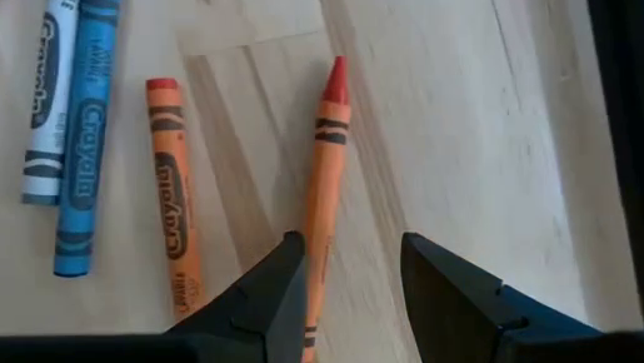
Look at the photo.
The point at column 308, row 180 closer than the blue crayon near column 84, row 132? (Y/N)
N.
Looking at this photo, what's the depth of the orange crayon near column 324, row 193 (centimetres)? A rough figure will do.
Roughly 12 cm from the viewpoint.
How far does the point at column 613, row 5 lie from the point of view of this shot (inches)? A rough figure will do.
5 in, roughly.
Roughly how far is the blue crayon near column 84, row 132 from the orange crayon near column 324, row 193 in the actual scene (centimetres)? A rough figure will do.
That's roughly 7 cm.
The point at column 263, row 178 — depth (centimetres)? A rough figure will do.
It's roughly 12 cm from the lens.
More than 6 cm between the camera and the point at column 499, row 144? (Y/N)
Y.
